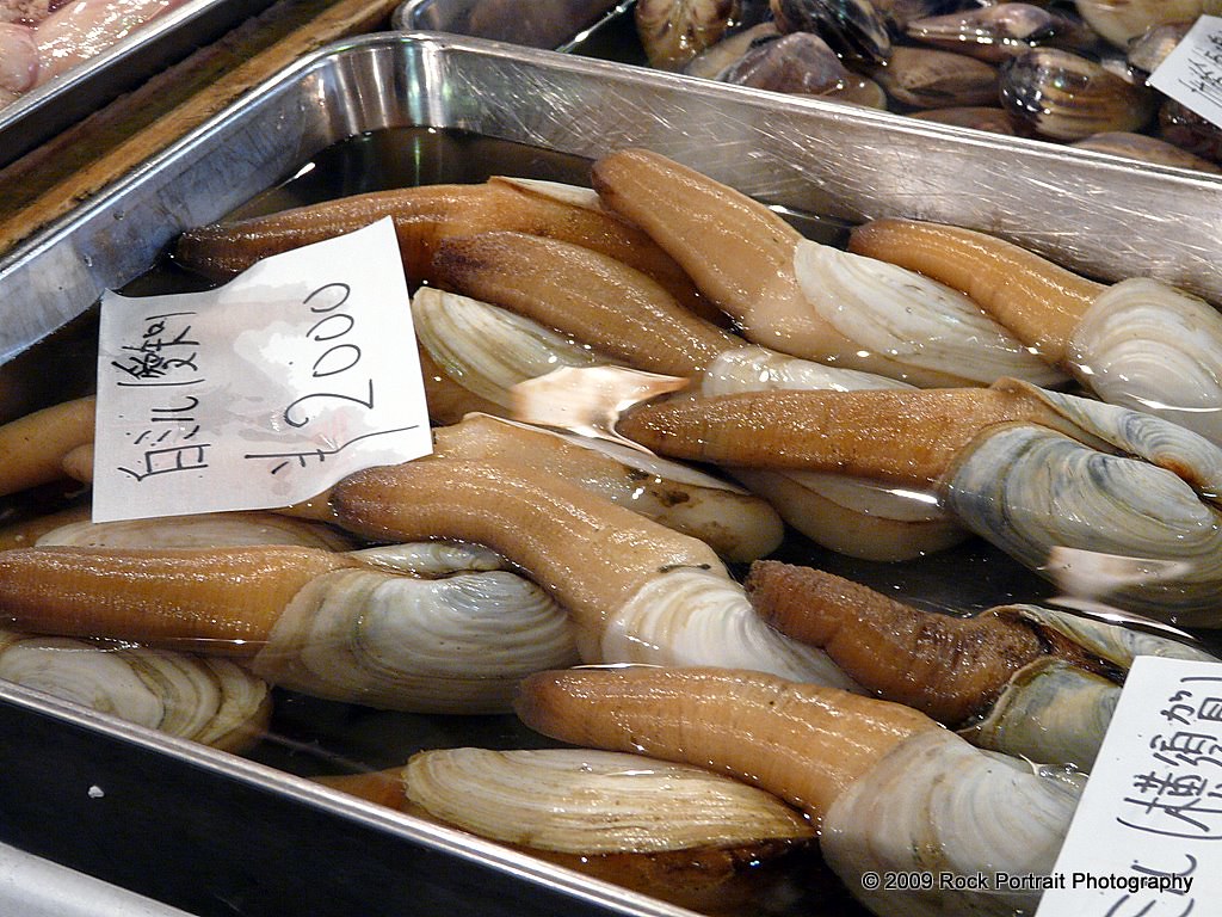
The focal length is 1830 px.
Estimate the camera's range to the handwritten paper price tag @ [259, 383]. Use cm. Reply in plain English. 62.9 cm.
What's the z-distance of the dark shelled clam @ [802, 69] from the camera? Use cm. Reply in plain English. Around 81.2 cm.
Next: overall length of the white clam shell @ [596, 800]. Use cm. Reply in plain English. It's about 11.1 cm long.
How far are the dark shelled clam @ [802, 69] and the handwritten paper price tag @ [259, 383] from each other? Use cm. Reply in plain English. 31.1 cm
